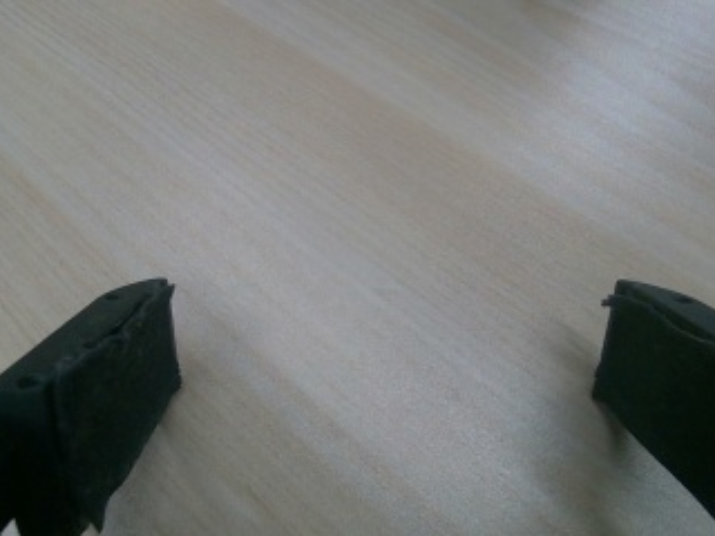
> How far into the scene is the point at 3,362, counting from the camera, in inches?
About 3.9 inches
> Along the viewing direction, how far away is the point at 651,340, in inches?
About 3.0 inches
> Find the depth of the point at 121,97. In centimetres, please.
About 13.6 centimetres
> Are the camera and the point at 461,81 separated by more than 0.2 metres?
No
